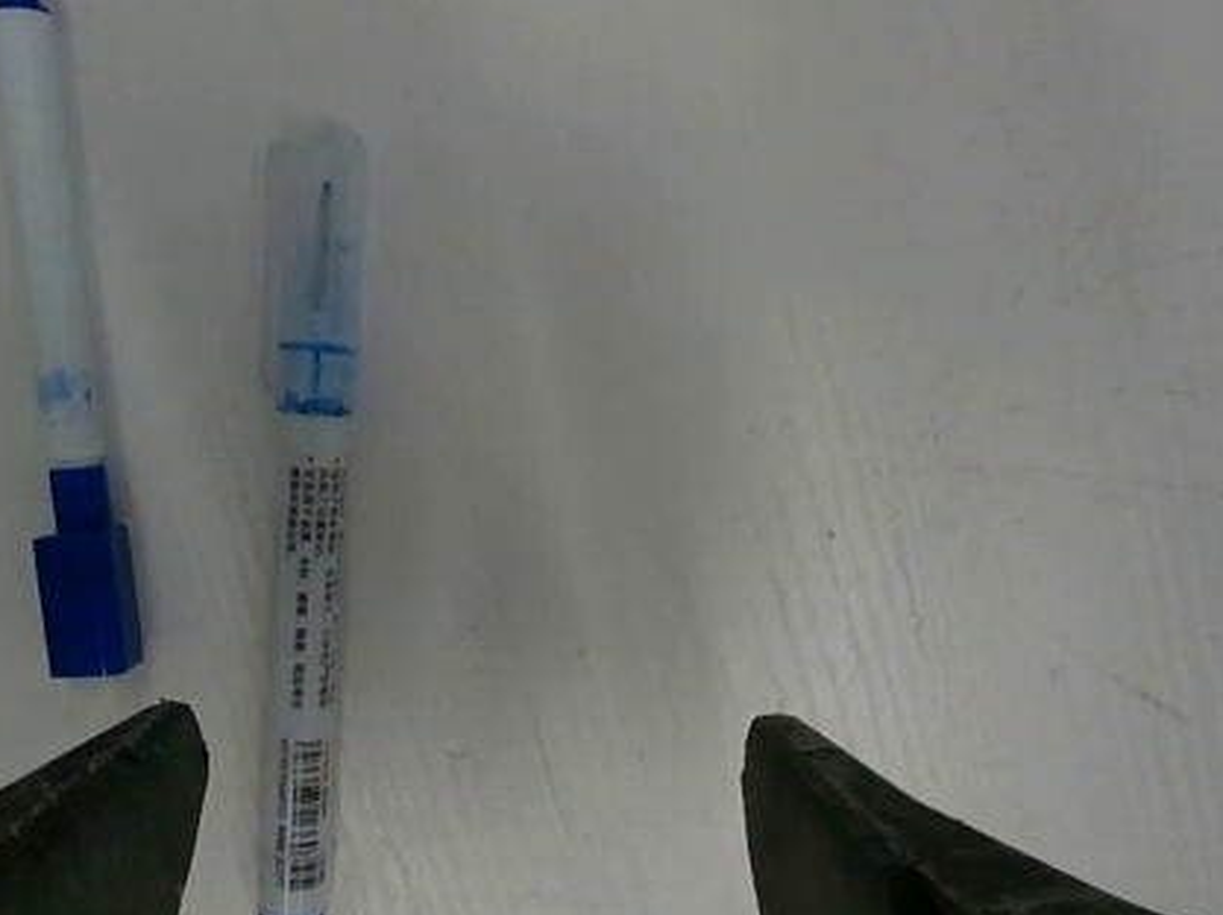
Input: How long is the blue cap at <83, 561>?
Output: 0.033 m
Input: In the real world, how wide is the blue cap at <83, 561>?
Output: 0.014 m
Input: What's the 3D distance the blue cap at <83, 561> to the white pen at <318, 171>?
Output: 0.072 m
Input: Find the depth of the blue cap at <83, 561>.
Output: 0.184 m
